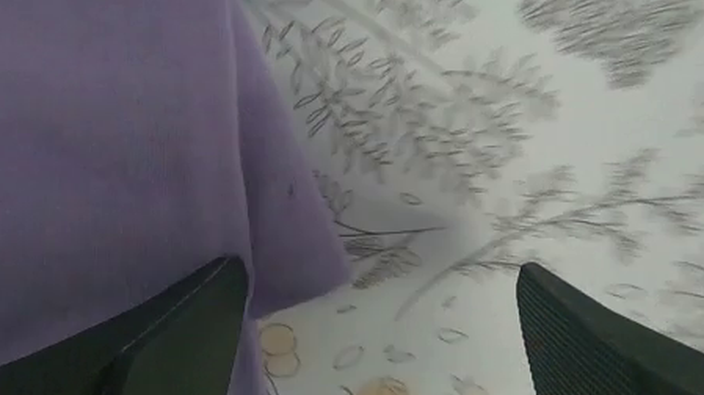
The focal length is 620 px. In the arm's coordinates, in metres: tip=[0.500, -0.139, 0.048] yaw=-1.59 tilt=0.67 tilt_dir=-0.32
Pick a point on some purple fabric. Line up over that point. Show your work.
Purple fabric: pixel (96, 144)
Where the gripper would land: (359, 250)
Offset right in the picture ≈ -0.064 m
Offset up in the picture ≈ 0.031 m
Picture right, in the arm's axes = (cos(yaw), sin(yaw)) = (cos(-1.59), sin(-1.59)) = (-0.019, -1.000)
Picture up, in the arm's axes = (-sin(yaw), cos(yaw)) = (1.000, -0.019)
Move = offset right * picture right + offset up * picture up = -0.064 * (-0.019, -1.000) + 0.031 * (1.000, -0.019) = (0.032, 0.063) m
New position = tip + move = (0.500, -0.139) + (0.032, 0.063) = (0.532, -0.076) m
Distance to move = sqrt(0.032^2 + 0.063^2) = 0.071 m
Lined up before moving (within 0.02 m)? 0.071 >= 0.02, so no
